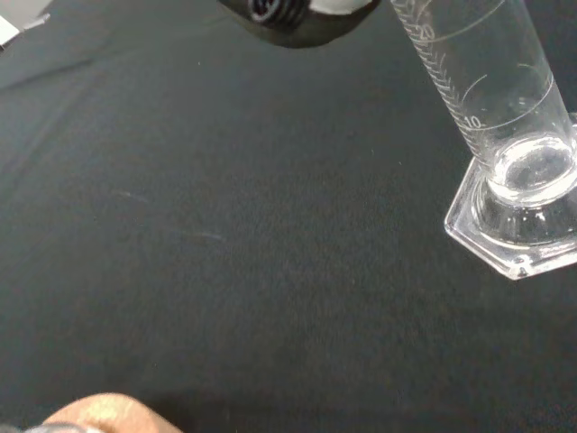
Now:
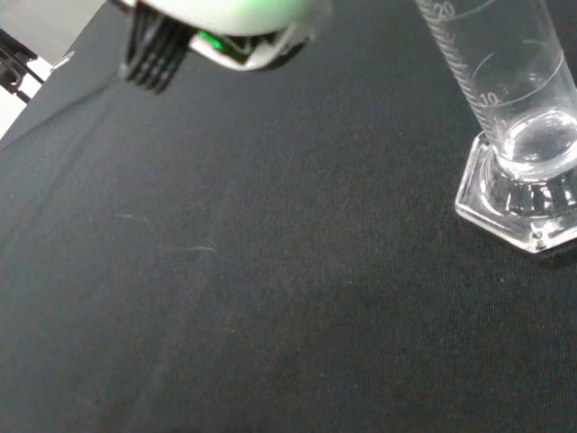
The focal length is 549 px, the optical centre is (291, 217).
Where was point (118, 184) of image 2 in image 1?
[114, 161]
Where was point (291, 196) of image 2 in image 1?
[298, 200]
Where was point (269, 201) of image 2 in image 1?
[275, 202]
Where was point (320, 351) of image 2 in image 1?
[325, 335]
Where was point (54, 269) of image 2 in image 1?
[45, 234]
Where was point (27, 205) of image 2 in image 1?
[6, 166]
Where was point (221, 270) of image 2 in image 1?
[229, 257]
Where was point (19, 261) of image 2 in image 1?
[2, 221]
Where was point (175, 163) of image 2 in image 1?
[176, 151]
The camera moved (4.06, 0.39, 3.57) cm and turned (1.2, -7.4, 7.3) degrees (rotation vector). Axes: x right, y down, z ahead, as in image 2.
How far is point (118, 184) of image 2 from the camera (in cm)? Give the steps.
Same point in image 1: (114, 161)
Lens distortion: small
With the camera's turn undone = (114, 161) rotated by (-1.2, 7.4, -7.3) degrees = (185, 192)
Parallax in x = 185 − 118 = 67 px
Pixels from centre = 185 − 291 = -106 px
Depth = (focal length × move right − pixels from centre × move ahead) ÷ parallax = (549 × 4.06 − (-106) × 3.57) ÷ 67 = (2228.94 − (-378.42)) ÷ 67 = 2607.36 ÷ 67 = 38.9 cm
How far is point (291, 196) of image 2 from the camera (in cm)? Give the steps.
Same point in image 1: (298, 200)
Lens distortion: small
With the camera's turn undone = (298, 200) rotated by (-1.2, 7.4, -7.3) degrees = (368, 206)
Parallax in x = 368 − 291 = 77 px
Pixels from centre = 368 − 291 = 77 px
Depth = (focal length × move right − pixels from centre × move ahead) ÷ parallax = (549 × 4.06 − 77 × 3.57) ÷ 77 = (2228.94 − 274.89) ÷ 77 = 1954.05 ÷ 77 = 25.4 cm
